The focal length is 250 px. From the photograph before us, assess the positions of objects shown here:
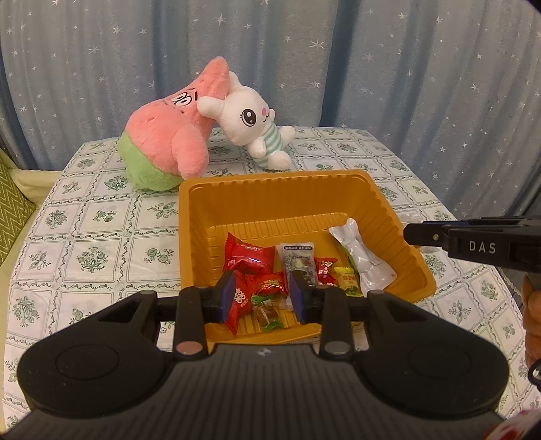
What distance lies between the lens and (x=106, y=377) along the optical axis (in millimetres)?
42

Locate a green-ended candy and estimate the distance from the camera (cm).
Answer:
(266,311), 25.3 cm

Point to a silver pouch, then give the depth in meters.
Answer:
[360,257], 0.308 meters

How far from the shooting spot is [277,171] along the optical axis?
1.509 ft

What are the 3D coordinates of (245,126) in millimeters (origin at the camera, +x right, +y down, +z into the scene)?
(-28, -140, 383)

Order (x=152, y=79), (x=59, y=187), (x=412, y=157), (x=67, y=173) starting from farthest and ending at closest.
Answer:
(x=412, y=157) → (x=152, y=79) → (x=67, y=173) → (x=59, y=187)

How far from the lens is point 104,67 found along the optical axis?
54.9 centimetres

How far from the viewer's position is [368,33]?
1.675ft

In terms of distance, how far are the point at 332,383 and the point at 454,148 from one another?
95.1cm

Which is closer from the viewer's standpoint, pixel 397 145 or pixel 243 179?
pixel 243 179

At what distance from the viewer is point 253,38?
551mm

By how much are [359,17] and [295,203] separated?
1.872ft

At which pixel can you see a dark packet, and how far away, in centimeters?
[298, 259], 29.8 centimeters

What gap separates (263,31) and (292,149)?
0.348 metres

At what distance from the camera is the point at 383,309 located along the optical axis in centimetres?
7.7

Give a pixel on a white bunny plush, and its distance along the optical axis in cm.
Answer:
(254,125), 39.2 cm

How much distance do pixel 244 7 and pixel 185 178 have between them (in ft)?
1.668

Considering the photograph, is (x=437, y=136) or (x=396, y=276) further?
(x=437, y=136)

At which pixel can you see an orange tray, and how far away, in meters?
(280,176), 0.334 meters

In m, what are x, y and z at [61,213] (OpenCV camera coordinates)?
(-0.351, -0.002, 0.333)

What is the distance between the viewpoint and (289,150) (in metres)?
0.531

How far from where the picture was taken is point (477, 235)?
0.379ft

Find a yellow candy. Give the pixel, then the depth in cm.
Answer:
(346, 279), 29.6 cm
